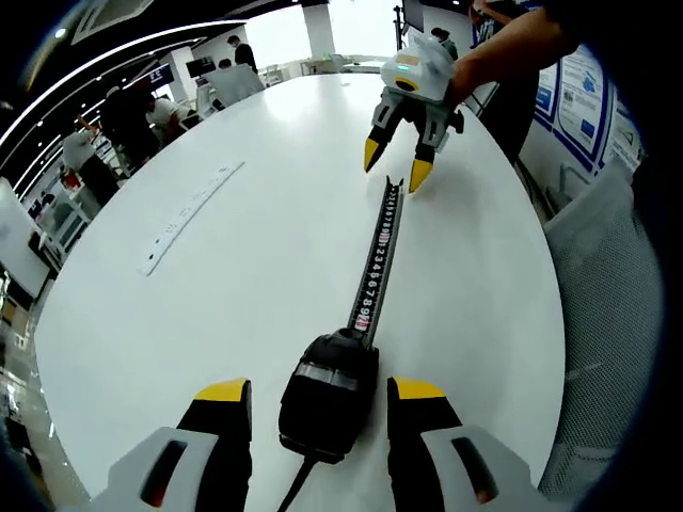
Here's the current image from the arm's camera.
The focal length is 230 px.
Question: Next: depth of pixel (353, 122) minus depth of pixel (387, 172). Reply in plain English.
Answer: The additional distance from the camera to pixel (353, 122), beyond pixel (387, 172), is 6.0 in.

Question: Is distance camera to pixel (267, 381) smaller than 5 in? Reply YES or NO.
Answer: NO

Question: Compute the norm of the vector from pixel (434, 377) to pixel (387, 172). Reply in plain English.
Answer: Pixel (387, 172) lies at a distance from pixel (434, 377) of about 11.9 in.

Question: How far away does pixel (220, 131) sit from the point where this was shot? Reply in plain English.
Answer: From the lens, pixel (220, 131) is about 23.4 in away.

